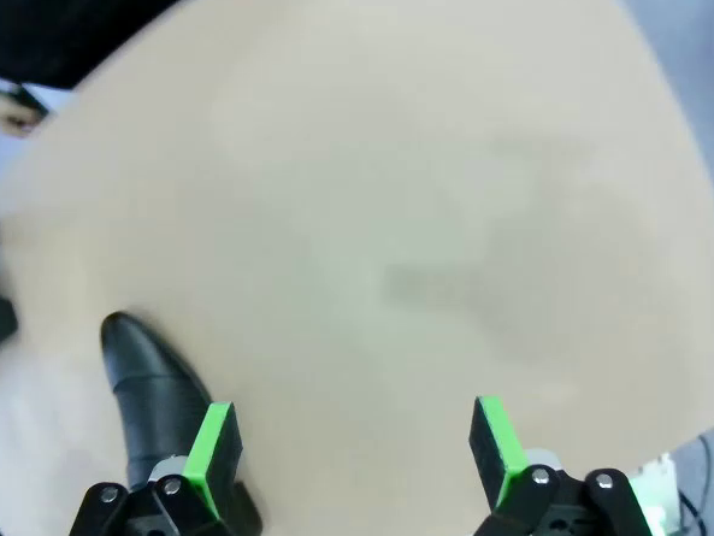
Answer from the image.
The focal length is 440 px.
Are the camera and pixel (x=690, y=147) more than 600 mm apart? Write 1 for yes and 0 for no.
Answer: 0
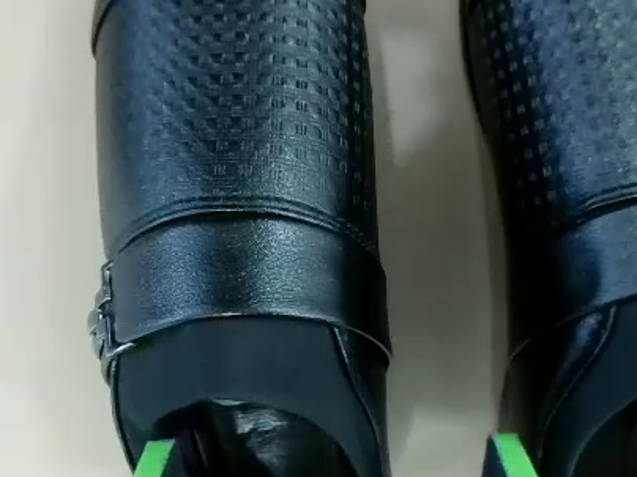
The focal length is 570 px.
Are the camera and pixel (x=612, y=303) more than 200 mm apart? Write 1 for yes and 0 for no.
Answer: 0
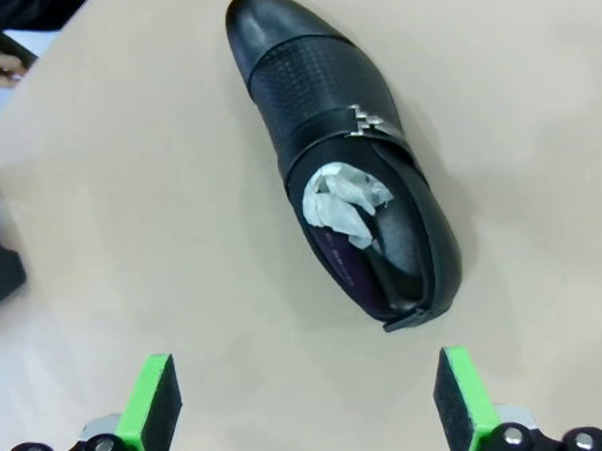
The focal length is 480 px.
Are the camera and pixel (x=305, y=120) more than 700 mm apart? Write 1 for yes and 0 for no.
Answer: 0
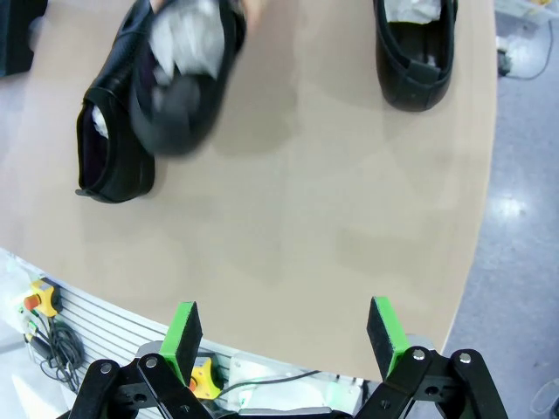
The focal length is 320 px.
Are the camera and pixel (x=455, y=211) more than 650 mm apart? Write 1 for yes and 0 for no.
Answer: 0
